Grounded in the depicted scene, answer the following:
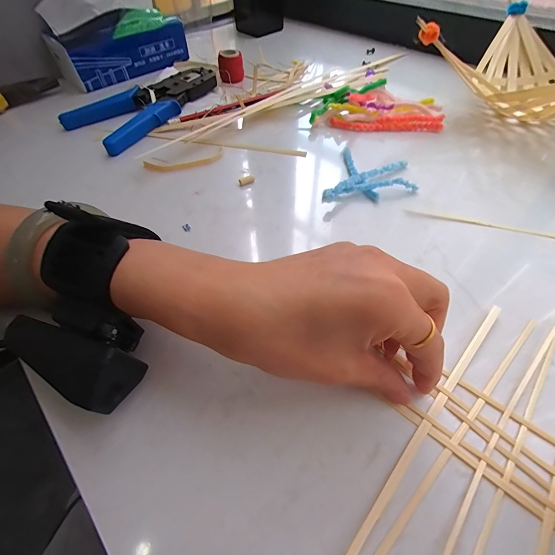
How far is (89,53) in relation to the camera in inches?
15.18

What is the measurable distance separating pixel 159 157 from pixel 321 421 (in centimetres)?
29.2

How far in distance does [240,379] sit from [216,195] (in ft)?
0.554

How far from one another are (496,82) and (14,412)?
145.3 centimetres

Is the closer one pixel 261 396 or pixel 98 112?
pixel 261 396

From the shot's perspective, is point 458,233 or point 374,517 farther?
point 458,233

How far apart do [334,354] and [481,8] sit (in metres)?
0.560

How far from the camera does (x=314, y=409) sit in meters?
0.158

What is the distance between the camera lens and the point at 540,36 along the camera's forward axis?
36.7 cm

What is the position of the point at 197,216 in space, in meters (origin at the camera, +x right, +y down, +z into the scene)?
(-0.070, -0.054, 0.256)

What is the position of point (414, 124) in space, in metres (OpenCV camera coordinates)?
(0.155, -0.173, 0.331)

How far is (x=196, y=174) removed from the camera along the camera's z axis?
11.31 inches

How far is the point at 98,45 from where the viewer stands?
0.395 metres

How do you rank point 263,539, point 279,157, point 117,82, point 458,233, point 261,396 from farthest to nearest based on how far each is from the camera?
1. point 117,82
2. point 279,157
3. point 458,233
4. point 261,396
5. point 263,539

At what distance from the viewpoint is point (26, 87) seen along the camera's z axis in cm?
38.5

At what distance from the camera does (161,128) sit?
1.125 feet

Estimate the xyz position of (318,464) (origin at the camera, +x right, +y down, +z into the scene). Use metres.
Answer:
(0.020, 0.092, 0.144)

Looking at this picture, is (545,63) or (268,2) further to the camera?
(268,2)

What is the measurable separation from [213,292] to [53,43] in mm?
497

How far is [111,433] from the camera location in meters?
0.153

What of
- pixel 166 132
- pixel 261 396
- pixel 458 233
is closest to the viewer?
pixel 261 396

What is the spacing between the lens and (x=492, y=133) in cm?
34.3

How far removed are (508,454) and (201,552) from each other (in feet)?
0.495
